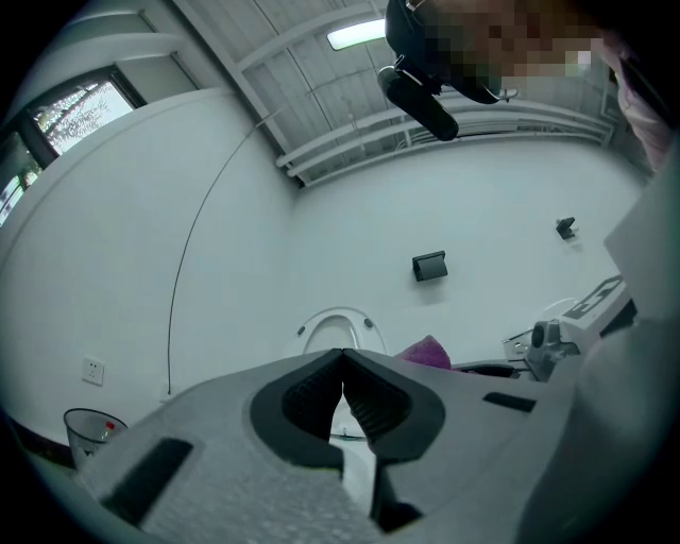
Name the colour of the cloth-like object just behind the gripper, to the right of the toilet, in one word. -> Purple
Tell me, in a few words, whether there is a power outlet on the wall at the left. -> Yes, there is one.
What's the depth to the point at x=357, y=323? -> 53.2cm.
What's the depth to the point at x=237, y=221? -> 100.6cm.
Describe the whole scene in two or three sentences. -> A wide-angle camera looks past a grey gripper with black jaws into a bathroom with plain white walls and a toilet. A dark holder is mounted on the back wall, a bin stands at the lower left, and there are windows at the upper left. Pipes and a light run across the ceiling, and a person with a blurred face is partly visible at the top right.
What distance separates the spot at x=338, y=327 from the camera? -> 57.9cm.
